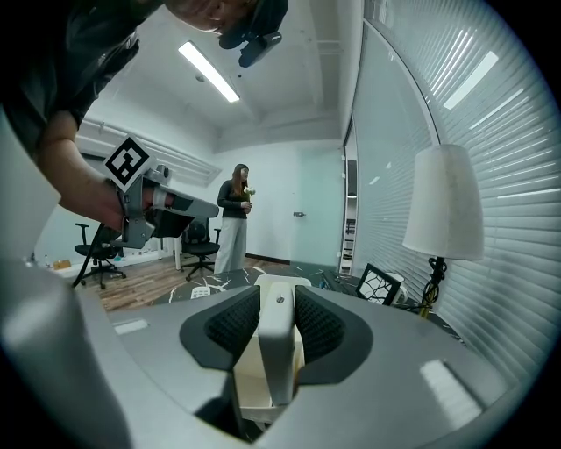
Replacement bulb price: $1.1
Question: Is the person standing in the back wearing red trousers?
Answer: No, the trousers are light-colored.

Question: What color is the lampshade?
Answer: The lampshade is white.

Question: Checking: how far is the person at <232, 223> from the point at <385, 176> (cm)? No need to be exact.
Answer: It's about 159cm.

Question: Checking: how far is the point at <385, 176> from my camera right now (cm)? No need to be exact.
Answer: Somewhere near 68cm.

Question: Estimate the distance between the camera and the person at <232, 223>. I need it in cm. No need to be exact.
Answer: That's 160cm.

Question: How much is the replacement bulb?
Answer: $1.1

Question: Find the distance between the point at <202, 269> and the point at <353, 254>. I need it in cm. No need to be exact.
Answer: Roughly 221cm.

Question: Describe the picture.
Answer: A fisheye view from a gripper shows dark jaws around a pale object, with a lamp by window blinds, one person leaning in close with a device, and another standing near office chairs in the back.

